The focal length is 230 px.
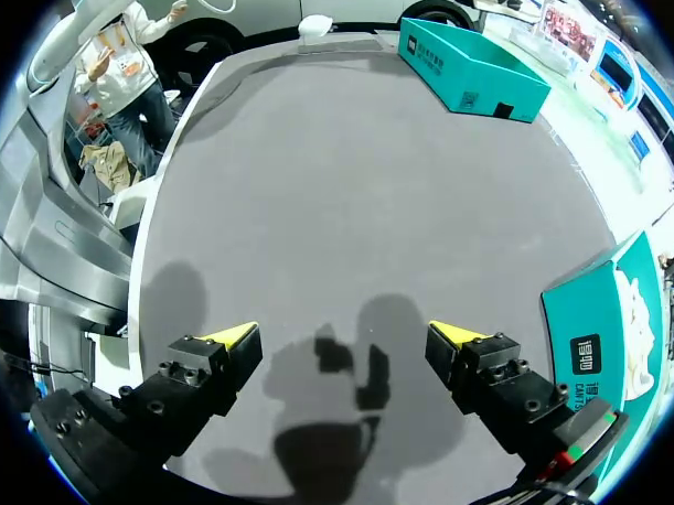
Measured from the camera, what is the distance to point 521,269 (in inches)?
10.28

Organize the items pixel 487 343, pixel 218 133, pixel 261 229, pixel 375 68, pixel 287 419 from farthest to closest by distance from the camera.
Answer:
pixel 375 68 > pixel 218 133 > pixel 261 229 > pixel 287 419 > pixel 487 343

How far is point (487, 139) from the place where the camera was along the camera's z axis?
36.0 cm

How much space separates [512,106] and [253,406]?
74.5 cm

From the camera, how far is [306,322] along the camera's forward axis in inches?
10.12

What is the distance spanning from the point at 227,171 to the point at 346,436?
0.42 metres

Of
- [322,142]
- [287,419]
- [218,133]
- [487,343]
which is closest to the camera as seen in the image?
[487,343]

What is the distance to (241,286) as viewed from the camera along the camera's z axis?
0.907 feet

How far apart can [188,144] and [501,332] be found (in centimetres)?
65.6

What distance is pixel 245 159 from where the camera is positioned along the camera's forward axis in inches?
14.10

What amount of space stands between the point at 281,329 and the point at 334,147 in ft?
0.94

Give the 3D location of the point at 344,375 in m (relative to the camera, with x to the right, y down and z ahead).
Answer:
(0.008, 0.136, 0.232)

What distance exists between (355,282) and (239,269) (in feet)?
0.49

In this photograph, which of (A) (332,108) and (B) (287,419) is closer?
(B) (287,419)

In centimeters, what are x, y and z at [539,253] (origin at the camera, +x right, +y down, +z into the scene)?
(32.1, 0.5, 26.7)

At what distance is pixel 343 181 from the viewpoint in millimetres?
327

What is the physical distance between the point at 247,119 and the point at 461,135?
0.43 m

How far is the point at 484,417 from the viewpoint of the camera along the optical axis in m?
0.05

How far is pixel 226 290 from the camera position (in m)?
0.28

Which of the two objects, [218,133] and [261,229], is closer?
[261,229]

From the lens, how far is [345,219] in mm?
303

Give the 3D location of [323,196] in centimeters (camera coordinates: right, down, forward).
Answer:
(-1.9, -7.7, 31.9)

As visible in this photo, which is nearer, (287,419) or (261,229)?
(287,419)
